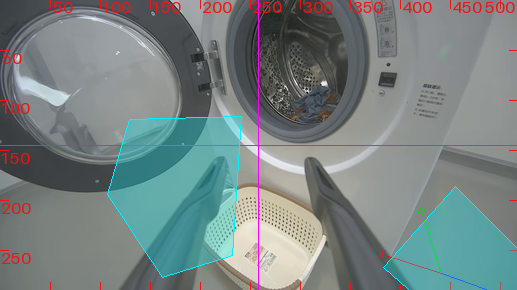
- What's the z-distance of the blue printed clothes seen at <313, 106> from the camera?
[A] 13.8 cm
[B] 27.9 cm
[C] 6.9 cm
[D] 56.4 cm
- [D] 56.4 cm
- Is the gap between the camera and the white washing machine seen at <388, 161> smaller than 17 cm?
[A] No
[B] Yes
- [A] No
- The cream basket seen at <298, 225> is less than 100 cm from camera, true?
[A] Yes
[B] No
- [A] Yes
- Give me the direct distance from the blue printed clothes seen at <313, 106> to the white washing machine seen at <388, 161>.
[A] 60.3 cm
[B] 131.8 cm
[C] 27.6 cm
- [C] 27.6 cm
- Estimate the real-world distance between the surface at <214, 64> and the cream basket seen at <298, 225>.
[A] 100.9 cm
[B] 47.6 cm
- [B] 47.6 cm
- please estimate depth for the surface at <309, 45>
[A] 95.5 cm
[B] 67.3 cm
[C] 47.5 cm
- [B] 67.3 cm
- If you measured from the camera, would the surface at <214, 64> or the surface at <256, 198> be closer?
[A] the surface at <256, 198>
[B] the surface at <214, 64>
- [B] the surface at <214, 64>
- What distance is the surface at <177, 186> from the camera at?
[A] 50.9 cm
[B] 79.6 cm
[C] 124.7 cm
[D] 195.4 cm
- [B] 79.6 cm
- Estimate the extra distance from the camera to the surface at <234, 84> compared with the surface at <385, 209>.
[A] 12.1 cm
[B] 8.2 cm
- [A] 12.1 cm
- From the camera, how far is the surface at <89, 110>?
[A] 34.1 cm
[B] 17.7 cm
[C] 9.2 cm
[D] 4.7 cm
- [A] 34.1 cm
